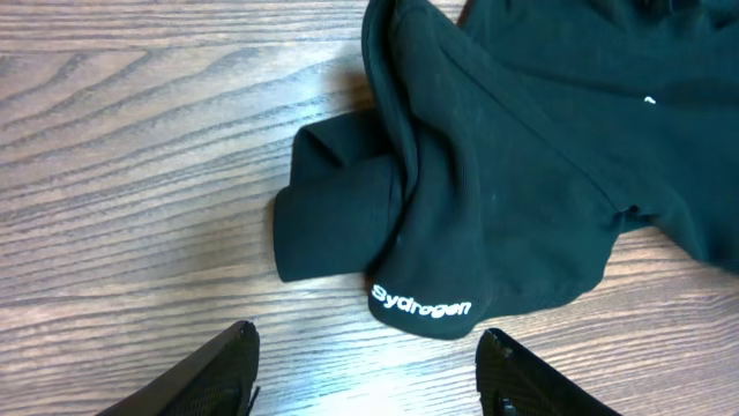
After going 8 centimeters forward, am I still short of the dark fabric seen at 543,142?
yes

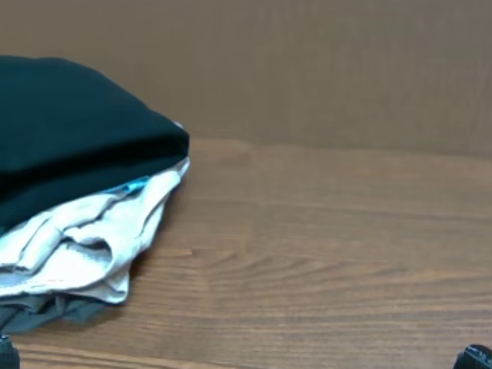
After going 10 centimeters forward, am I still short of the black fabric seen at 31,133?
yes

